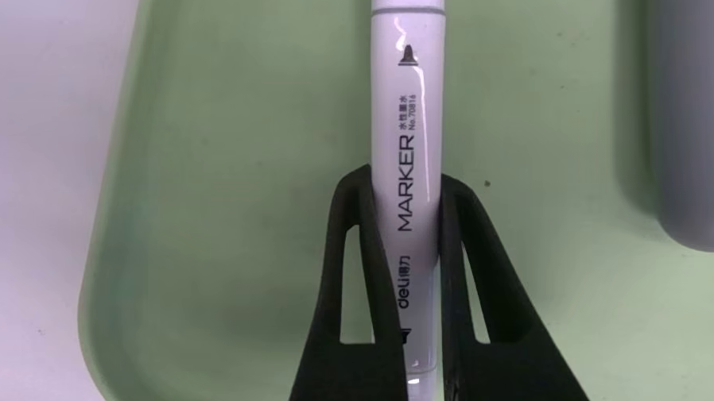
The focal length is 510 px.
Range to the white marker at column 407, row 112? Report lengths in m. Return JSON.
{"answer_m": 0.138}
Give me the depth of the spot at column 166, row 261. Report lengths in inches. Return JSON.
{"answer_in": 5.3}
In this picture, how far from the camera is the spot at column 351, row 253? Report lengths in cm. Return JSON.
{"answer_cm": 13.3}
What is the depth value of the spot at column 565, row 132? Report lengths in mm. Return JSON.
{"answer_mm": 126}
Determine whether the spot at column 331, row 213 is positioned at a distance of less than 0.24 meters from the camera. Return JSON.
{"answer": true}
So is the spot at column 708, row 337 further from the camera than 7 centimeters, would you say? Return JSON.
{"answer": true}
